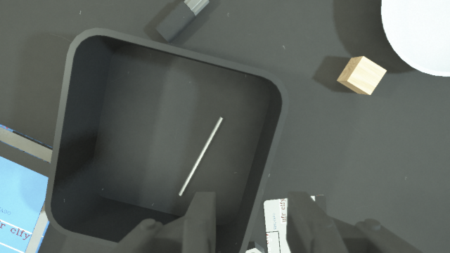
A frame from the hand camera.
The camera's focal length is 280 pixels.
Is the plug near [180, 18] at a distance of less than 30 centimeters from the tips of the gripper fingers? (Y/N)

Y

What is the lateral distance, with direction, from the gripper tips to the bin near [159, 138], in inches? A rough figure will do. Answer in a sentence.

Measured sideways from the fingers, the position of the bin near [159, 138] is 3 inches left.

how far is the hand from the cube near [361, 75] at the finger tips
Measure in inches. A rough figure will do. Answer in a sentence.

The cube near [361, 75] sits 6 inches from the gripper's fingertips.

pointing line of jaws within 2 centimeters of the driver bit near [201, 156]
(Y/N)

N

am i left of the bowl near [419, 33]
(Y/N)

Y

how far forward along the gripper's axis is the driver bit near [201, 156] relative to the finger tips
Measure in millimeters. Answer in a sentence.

For the fingertips to be even with the driver bit near [201, 156], the arm must advance 113 millimeters.

